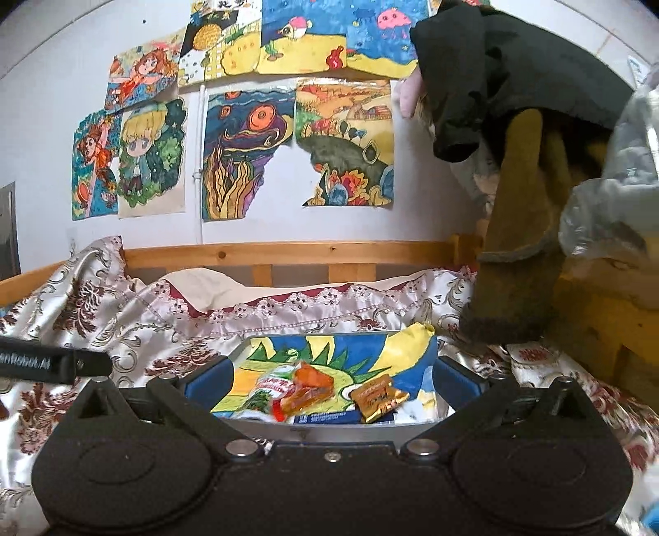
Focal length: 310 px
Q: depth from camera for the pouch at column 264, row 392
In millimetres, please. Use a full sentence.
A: The pouch at column 264, row 392 is at a depth of 424 millimetres.
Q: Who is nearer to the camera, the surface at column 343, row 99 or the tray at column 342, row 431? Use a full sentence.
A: Depth-wise, of the surface at column 343, row 99 and the tray at column 342, row 431, the nearer is the tray at column 342, row 431.
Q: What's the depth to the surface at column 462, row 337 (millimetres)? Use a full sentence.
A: The range from the camera to the surface at column 462, row 337 is 471 millimetres.
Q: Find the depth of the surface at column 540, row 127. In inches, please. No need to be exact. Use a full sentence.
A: The estimated depth of the surface at column 540, row 127 from the camera is 12 inches.
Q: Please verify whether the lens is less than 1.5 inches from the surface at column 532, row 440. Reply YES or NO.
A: NO
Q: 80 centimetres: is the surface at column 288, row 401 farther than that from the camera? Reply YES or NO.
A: NO
